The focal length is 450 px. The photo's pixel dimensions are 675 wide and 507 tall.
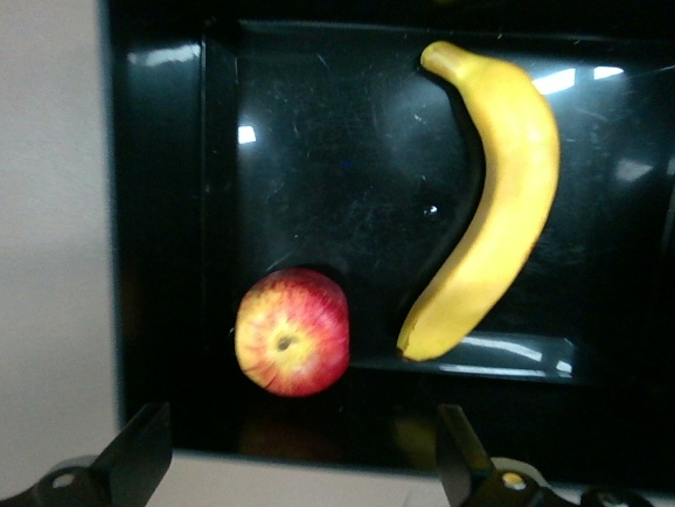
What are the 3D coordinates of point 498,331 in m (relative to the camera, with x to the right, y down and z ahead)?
(0.109, 0.053, 0.307)

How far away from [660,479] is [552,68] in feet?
0.75

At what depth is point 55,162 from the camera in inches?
11.82

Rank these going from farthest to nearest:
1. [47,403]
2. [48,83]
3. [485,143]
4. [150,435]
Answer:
[47,403], [48,83], [485,143], [150,435]

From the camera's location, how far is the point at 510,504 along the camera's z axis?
3.81 inches

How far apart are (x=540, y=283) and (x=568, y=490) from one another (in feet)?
0.42

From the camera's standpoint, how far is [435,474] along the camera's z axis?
217mm

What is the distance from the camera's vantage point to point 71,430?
0.34 m

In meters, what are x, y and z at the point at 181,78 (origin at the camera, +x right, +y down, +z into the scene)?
(-0.088, -0.098, 0.254)

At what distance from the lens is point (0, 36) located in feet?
0.93

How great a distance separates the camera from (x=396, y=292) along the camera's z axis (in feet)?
1.00

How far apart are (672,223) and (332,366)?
0.23m

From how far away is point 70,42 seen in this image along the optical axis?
28.3cm

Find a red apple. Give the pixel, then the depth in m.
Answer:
(293,332), 0.244 m

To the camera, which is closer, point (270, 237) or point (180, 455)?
point (180, 455)

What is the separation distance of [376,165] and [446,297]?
93 millimetres

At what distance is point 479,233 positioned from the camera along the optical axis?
0.26 m

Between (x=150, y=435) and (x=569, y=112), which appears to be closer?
(x=150, y=435)

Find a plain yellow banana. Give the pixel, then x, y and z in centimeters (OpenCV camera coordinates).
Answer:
(498, 194), at (8.9, -3.3, 25.2)
